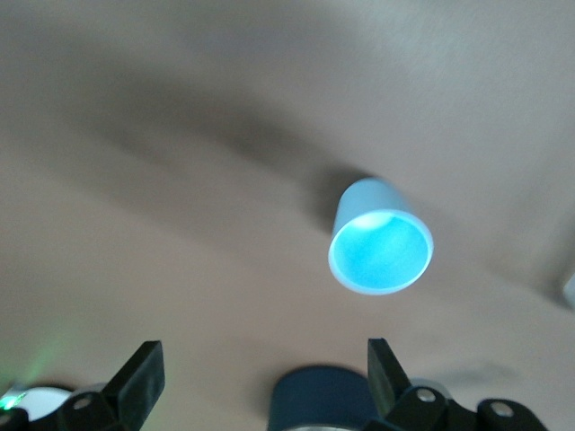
Please report the distance between the lens and the spot at pixel (137, 126). [centimetres] Return JSON.
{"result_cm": 31.0}
Estimate depth: the spot at pixel (479, 199). [centimetres] Return JSON.
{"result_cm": 31.5}
I'd like the distance from the camera to the spot at pixel (42, 340). [centimetres] Return JSON.
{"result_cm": 48.5}
Measure the spot at pixel (547, 135) to the spot at pixel (443, 364), straight line. [centimetres] Return JSON.
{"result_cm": 29.2}
